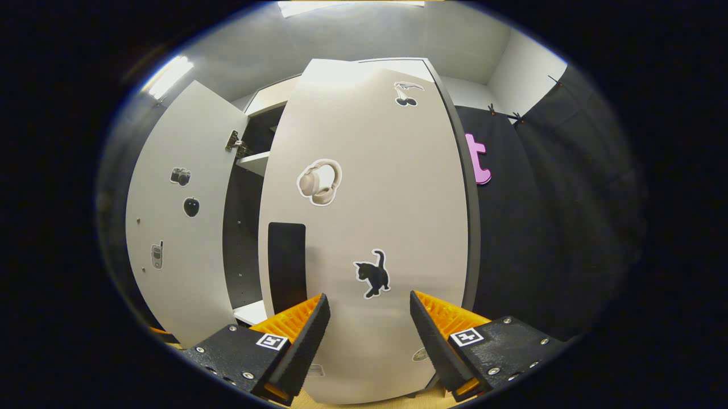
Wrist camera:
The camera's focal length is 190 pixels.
Is point (x=336, y=276) further back in the scene than point (x=384, y=153)? (yes/no)
no
distance camera point (x=426, y=173)
(in m)
Close to 0.230 meters.
Say how far point (x=384, y=153) is from point (x=356, y=250). (in m)
My estimate is 0.147 meters.
What's the distance from my viewpoint to point (x=405, y=336)? (in m)
About 0.186 meters from the camera.
Point (x=319, y=179) — depth? (in m)
Its depth is about 0.227 meters.
What's the range from the camera to point (x=342, y=345)? (in m)
That's 0.182 meters.
depth of point (x=356, y=250)
(in m)
It's about 0.209 meters away.
